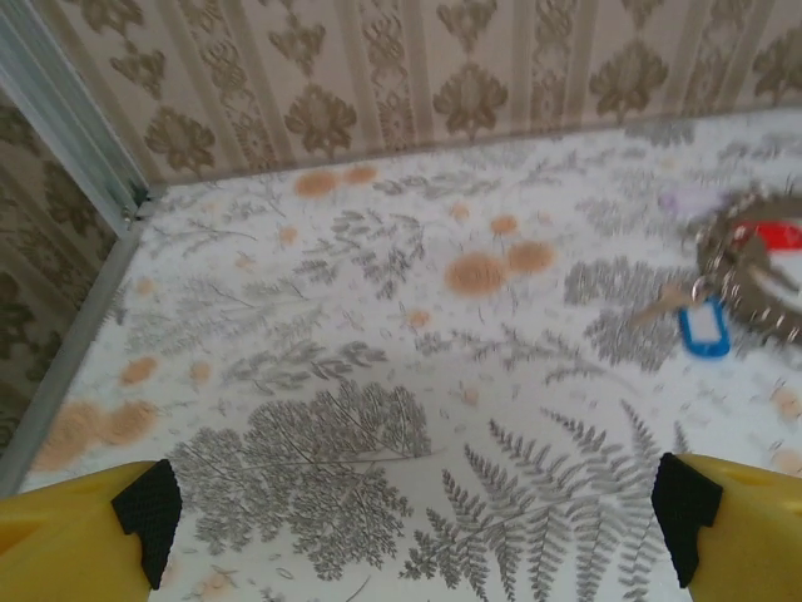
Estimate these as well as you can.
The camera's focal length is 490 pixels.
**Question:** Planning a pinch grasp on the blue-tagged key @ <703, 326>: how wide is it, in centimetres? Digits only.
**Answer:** 2.7

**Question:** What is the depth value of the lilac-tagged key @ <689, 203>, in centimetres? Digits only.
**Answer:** 35.7

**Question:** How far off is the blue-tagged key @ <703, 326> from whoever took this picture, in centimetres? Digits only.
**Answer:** 28.8

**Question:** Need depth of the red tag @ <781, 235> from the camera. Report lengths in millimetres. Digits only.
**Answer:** 323

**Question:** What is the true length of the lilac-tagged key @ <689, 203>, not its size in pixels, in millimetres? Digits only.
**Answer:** 45

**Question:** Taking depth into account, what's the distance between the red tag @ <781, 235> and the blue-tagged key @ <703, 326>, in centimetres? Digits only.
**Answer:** 10.1

